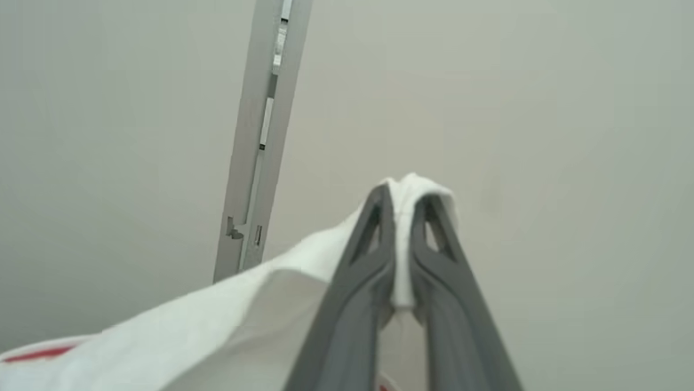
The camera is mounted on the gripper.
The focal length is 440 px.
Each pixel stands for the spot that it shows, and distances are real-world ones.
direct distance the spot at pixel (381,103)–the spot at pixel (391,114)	22 mm.
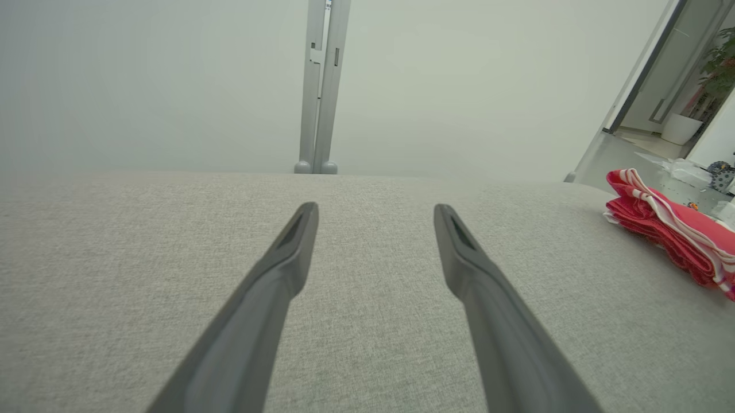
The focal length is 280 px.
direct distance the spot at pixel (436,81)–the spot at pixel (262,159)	460 mm.
